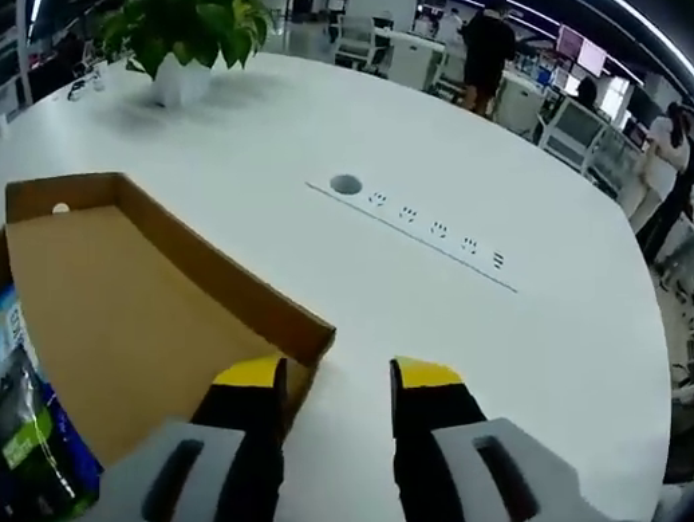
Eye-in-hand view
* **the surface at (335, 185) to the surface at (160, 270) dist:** 23 centimeters
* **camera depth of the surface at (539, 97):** 184 centimeters
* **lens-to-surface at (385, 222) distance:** 32 centimeters
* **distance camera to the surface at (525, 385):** 21 centimeters
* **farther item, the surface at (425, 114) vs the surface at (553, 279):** The surface at (425, 114)
